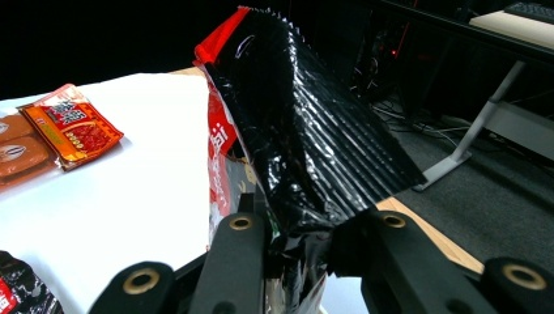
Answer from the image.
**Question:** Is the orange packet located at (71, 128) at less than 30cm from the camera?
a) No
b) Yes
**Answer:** a

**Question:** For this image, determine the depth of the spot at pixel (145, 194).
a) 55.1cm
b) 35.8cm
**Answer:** b

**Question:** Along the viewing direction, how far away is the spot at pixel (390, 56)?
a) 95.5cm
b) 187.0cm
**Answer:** b

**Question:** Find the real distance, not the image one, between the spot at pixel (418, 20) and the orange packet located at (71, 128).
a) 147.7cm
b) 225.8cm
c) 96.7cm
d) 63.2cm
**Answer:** c

